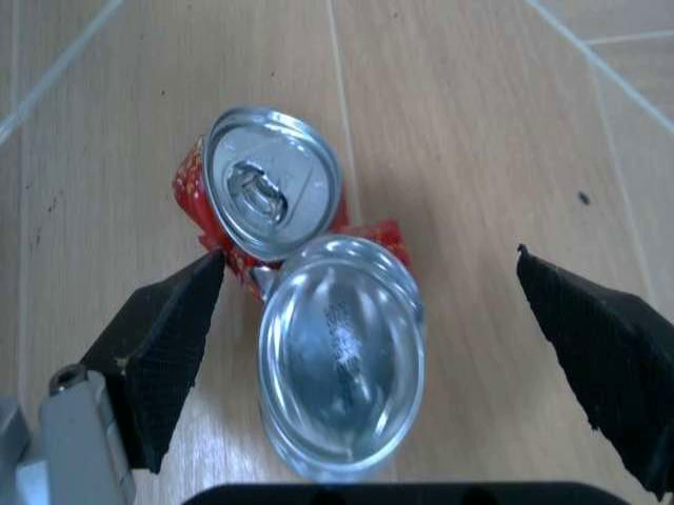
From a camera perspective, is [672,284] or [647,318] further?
[672,284]

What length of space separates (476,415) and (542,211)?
0.304 ft

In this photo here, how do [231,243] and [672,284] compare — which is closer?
[231,243]

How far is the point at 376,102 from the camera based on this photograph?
0.610ft

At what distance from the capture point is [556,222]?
189 mm

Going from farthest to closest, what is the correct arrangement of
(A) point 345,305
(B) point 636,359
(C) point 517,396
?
(C) point 517,396 > (A) point 345,305 > (B) point 636,359

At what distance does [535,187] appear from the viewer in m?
0.191

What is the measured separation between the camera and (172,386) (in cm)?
8.7

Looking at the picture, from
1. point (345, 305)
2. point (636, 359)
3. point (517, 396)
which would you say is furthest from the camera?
point (517, 396)

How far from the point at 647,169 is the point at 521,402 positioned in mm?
136

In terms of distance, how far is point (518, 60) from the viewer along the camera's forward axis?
202 mm

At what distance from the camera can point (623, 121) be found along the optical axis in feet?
0.674

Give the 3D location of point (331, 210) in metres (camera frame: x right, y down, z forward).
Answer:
(-0.001, -0.013, 0.133)

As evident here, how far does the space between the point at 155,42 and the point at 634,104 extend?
280mm

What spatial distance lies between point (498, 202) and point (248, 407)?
15.3cm

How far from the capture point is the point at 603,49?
211mm

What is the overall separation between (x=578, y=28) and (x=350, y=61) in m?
0.148

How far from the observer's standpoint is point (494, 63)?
0.655ft

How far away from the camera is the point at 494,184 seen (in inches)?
7.40

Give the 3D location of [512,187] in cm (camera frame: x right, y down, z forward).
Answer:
(10.0, -2.9, 18.9)

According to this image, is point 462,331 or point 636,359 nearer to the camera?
point 636,359

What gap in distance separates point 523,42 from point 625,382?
178mm

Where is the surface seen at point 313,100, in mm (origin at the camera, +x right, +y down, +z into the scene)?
(-10, -62, 182)
